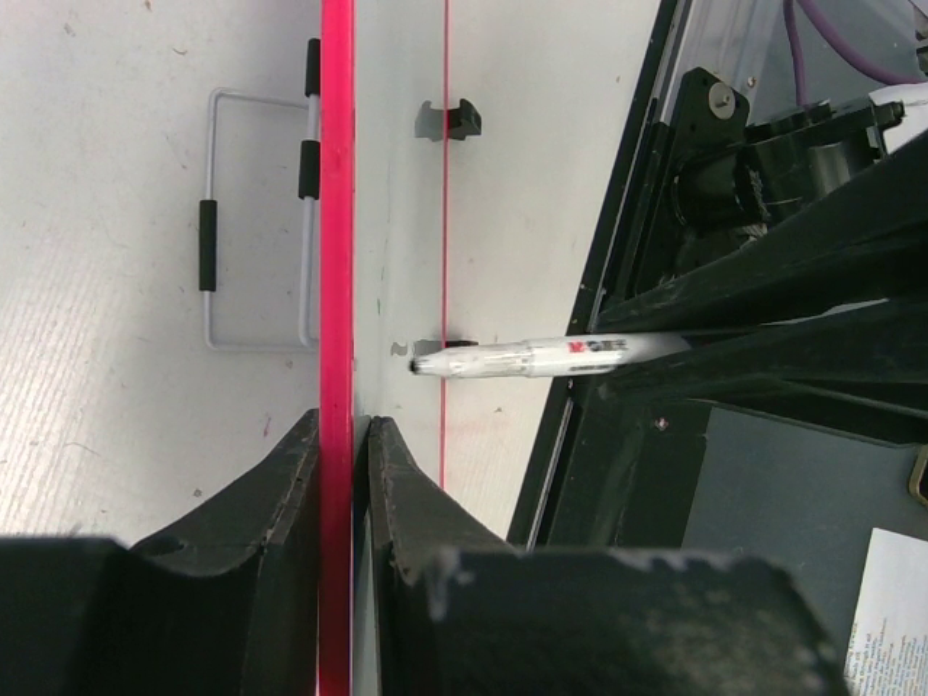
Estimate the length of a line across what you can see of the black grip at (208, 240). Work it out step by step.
Actual size ≈ 5.3 cm
Edge pixels: (208, 200), (208, 290)
Apparent size = 290 - 200 = 90 px
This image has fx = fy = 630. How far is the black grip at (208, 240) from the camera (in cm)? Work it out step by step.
Distance = focal length * actual size / apparent size = 630 * 5.3 / 90 = 37.1 cm
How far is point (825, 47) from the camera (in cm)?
55.9
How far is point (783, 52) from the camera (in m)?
0.543
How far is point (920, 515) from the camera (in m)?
0.640
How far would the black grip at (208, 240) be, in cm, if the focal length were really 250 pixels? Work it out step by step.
Distance = focal length * actual size / apparent size = 250 * 5.3 / 90 = 14.7 cm
